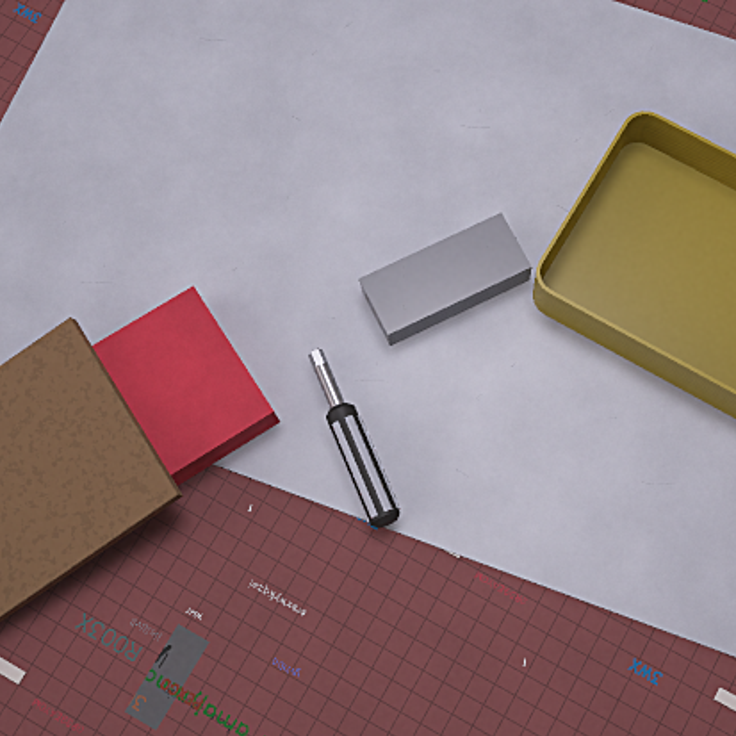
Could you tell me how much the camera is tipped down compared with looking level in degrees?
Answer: 72 deg
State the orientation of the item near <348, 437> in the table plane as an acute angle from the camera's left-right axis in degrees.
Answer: 68 deg
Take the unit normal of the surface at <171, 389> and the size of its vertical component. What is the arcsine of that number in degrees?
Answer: 90 deg
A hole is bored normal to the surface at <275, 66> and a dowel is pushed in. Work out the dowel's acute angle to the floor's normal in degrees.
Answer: 0 deg
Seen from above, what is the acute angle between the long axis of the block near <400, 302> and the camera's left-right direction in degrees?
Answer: 25 deg
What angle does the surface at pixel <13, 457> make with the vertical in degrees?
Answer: 81 deg
